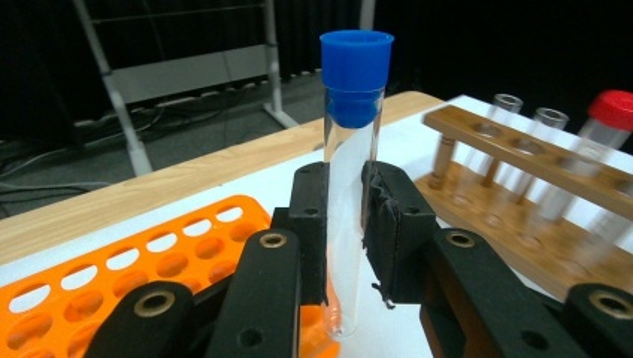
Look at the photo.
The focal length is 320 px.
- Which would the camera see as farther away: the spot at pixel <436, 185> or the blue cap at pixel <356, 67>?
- the spot at pixel <436, 185>
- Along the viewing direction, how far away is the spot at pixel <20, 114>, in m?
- 1.310 m
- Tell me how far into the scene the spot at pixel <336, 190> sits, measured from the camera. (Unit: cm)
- 7.7 cm
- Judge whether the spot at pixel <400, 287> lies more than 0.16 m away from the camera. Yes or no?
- no
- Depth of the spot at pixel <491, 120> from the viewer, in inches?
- 9.1 in
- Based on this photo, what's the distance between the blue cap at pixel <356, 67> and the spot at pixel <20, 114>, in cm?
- 175.7 cm
